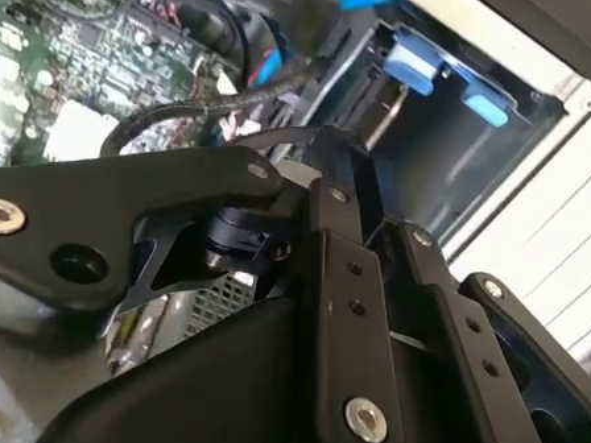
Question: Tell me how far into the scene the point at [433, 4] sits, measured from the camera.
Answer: The depth of the point at [433, 4] is 5.6 in.

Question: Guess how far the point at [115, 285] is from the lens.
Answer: The point at [115, 285] appears at a camera distance of 2.8 in.

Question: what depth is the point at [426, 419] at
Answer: In this image, the depth of the point at [426, 419] is roughly 3.1 in.

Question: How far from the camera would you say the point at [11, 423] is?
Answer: The point at [11, 423] has a depth from the camera of 2.6 in.

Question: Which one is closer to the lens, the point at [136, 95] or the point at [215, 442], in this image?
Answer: The nearer to the camera, of the point at [136, 95] and the point at [215, 442], is the point at [215, 442].

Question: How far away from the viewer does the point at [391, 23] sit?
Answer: The distance between the camera and the point at [391, 23] comes out to 6.3 in.

